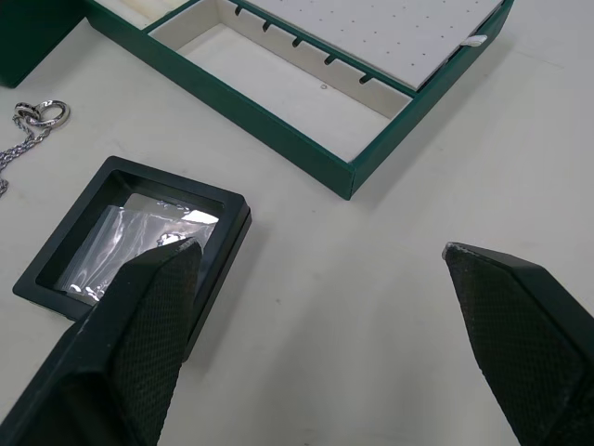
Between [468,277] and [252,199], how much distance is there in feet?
0.33

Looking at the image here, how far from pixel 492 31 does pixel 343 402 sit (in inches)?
8.09

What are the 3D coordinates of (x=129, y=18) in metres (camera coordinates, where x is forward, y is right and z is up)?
(0.206, -0.097, 0.118)

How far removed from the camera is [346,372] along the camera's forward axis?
0.13 meters

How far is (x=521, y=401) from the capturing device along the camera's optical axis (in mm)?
71

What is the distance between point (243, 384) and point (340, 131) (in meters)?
0.12

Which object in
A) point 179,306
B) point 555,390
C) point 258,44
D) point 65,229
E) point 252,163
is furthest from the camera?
point 258,44

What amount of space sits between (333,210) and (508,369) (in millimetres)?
99

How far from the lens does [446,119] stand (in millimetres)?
185

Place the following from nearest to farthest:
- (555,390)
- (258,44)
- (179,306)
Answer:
1. (555,390)
2. (179,306)
3. (258,44)

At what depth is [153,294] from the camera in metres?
0.07

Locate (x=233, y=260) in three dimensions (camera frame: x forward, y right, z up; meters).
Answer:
(0.151, -0.027, -0.015)

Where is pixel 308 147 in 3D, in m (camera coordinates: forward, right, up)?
(0.158, 0.005, 0.033)

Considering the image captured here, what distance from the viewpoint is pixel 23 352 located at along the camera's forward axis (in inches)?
5.41

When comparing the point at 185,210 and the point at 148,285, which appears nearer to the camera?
the point at 148,285

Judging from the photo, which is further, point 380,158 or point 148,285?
point 380,158

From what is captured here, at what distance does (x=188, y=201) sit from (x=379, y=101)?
10.5 cm

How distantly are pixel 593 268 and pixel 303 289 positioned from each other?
0.12 metres

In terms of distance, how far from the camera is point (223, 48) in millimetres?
211

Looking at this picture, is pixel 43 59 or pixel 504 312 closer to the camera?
pixel 504 312

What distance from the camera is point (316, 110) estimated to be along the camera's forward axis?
187 millimetres

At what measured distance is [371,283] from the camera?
146 mm

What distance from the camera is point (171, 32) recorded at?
204 millimetres
